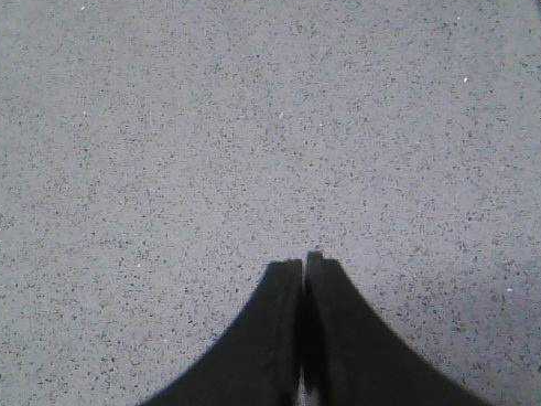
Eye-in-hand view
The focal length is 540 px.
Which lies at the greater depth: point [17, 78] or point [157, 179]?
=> Point [17, 78]
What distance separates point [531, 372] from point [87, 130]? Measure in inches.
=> 15.6 inches
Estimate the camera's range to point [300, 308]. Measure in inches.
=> 4.3 inches
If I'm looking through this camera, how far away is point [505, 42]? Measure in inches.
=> 15.5 inches
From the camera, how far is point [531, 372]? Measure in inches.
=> 12.0 inches
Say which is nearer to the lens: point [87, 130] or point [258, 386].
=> Point [258, 386]
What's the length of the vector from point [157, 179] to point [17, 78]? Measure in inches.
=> 8.5 inches
